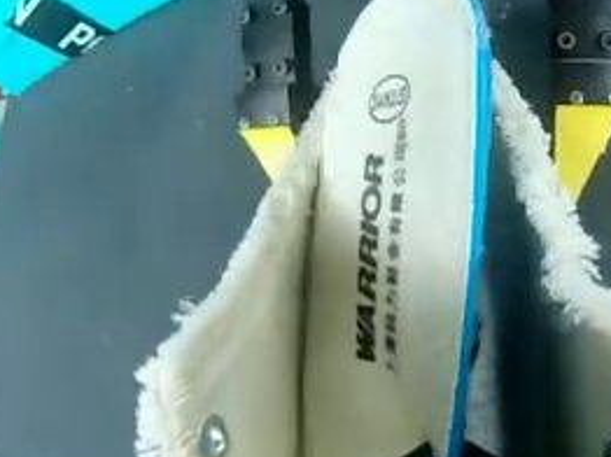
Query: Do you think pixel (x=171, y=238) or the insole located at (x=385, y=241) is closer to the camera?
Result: The insole located at (x=385, y=241)
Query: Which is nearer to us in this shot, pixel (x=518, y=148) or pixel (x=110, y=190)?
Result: Pixel (x=518, y=148)
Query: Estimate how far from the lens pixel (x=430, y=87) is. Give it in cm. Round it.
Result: ~11 cm
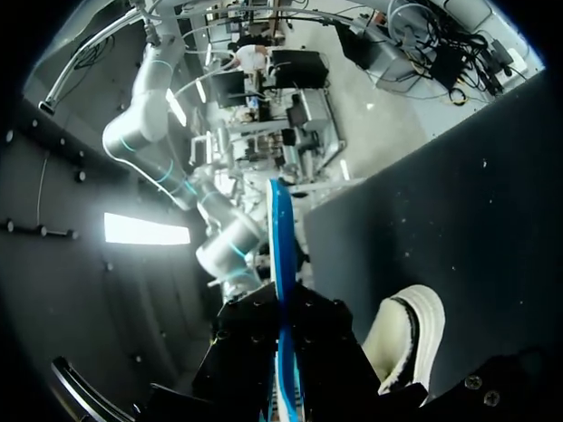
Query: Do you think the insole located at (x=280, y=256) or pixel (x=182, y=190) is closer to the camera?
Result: The insole located at (x=280, y=256)
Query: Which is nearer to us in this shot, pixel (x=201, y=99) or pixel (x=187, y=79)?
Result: Pixel (x=187, y=79)
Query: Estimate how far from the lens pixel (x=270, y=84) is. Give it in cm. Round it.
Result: ~178 cm
